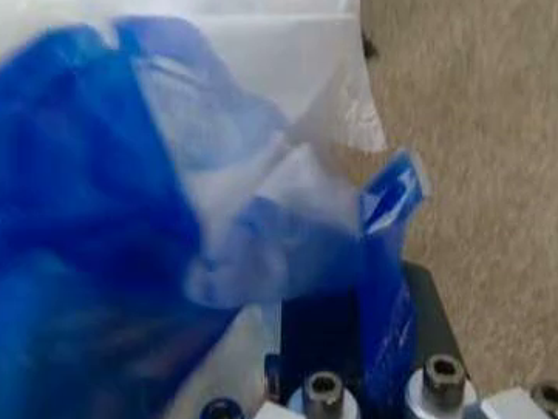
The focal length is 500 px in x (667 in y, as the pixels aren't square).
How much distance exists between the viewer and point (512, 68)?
0.388 meters

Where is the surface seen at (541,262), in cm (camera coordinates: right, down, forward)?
(17.0, 2.5, 31.9)

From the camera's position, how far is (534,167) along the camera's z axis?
1.142ft

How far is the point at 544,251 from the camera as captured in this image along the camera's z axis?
0.321 m

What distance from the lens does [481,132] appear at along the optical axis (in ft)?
1.235

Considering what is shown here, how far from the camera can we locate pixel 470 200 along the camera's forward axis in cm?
35.8

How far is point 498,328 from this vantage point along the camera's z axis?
1.028ft

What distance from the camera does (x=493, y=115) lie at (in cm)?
37.9

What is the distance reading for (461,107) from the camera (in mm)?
394

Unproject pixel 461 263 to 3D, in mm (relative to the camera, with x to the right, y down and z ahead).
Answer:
(126, 28, 342)

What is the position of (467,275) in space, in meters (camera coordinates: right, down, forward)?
(0.128, 0.034, 0.336)

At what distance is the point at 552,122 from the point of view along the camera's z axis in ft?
1.167

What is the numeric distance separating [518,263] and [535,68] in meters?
0.125
